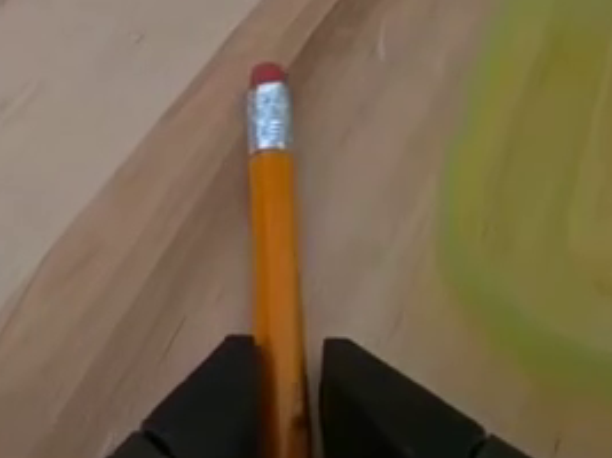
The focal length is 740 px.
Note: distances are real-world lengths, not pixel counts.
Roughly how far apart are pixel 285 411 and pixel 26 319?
4.0 cm

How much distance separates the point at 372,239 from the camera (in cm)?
11.4

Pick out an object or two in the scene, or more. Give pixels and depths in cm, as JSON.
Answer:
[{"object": "orange pencil", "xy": [273, 225], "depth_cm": 10.9}]

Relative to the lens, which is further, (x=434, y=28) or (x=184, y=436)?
(x=434, y=28)

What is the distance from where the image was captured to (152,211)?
11.4 centimetres

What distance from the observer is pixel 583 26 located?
135mm

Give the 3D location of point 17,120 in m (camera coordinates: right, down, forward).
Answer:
(-0.048, -0.018, 0.120)

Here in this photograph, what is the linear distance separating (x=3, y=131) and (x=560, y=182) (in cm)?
9.0

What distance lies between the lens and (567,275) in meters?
0.112

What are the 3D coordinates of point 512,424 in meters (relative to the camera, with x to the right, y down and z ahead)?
(0.027, 0.026, 0.102)

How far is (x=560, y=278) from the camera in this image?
112 mm

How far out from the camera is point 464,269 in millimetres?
112

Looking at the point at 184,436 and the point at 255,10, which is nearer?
the point at 184,436

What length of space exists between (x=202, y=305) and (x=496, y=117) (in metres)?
0.057

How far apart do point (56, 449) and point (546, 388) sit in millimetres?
67

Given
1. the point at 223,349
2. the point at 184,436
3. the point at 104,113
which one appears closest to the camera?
the point at 184,436

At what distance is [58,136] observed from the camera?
119 millimetres

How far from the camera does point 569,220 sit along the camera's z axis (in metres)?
0.117
